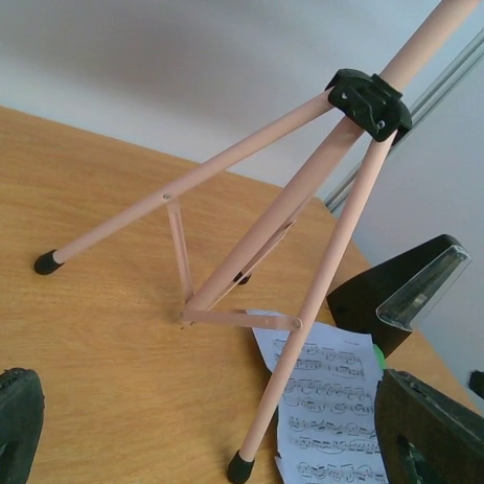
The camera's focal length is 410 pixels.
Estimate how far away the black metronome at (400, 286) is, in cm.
55.9
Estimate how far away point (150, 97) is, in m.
0.633
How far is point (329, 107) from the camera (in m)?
0.275
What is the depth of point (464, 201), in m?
0.780
